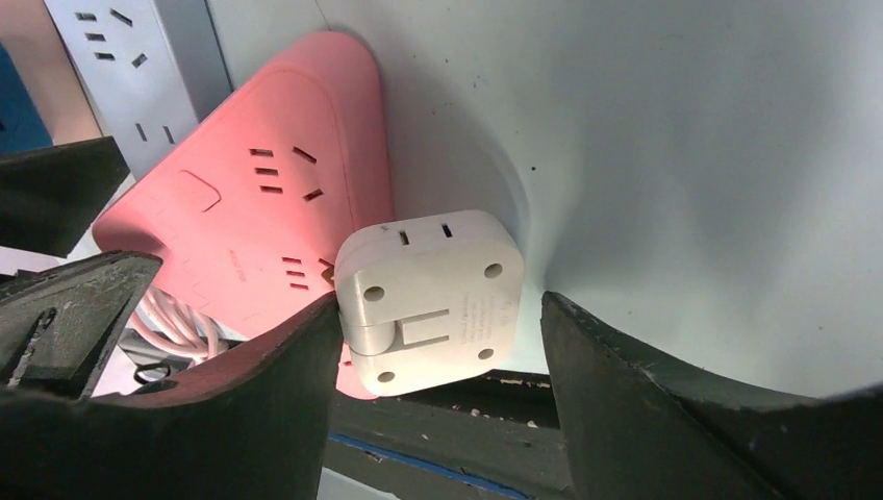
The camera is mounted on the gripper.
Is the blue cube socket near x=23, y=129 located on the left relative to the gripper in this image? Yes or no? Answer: yes
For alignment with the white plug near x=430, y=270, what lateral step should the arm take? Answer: left by 0.3 cm
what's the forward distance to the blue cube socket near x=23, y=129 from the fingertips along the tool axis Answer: approx. 11.8 cm
